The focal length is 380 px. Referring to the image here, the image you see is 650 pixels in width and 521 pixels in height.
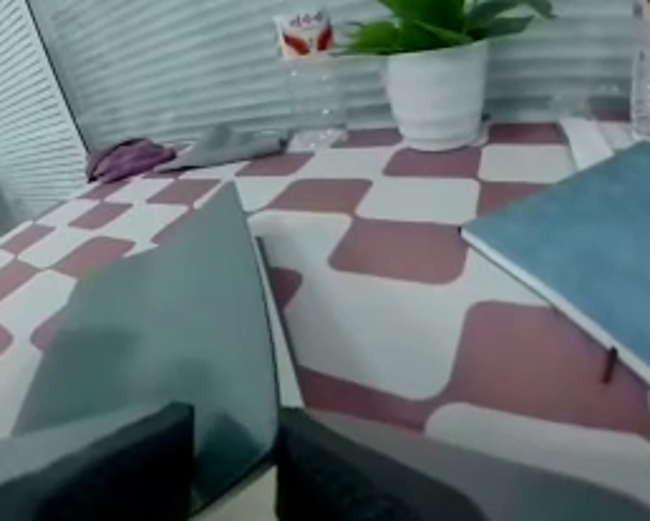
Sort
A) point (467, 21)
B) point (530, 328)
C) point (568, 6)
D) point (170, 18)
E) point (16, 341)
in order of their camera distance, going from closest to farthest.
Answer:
point (530, 328) → point (16, 341) → point (467, 21) → point (568, 6) → point (170, 18)

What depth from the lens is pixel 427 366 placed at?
0.576ft

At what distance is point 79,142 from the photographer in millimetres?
726

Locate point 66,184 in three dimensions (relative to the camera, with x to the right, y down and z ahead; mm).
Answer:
(-693, -198, 862)

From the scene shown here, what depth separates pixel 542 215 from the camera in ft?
0.79

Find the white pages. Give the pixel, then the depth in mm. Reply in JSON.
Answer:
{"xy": [243, 504], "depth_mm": 128}

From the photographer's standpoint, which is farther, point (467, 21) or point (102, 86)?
point (102, 86)

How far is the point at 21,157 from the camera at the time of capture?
0.88 metres

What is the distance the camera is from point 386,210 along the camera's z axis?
29.5cm

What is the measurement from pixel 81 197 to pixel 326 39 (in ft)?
1.36

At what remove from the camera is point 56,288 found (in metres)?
0.28

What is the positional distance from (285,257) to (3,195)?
56.79 inches

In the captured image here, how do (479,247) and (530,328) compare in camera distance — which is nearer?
(530,328)

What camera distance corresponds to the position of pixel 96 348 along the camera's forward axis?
0.579 ft

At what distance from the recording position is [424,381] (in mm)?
169

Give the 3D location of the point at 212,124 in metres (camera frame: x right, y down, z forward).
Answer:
(-0.183, -0.229, 0.593)

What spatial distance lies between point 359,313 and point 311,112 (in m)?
0.30

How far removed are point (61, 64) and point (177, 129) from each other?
0.34 metres
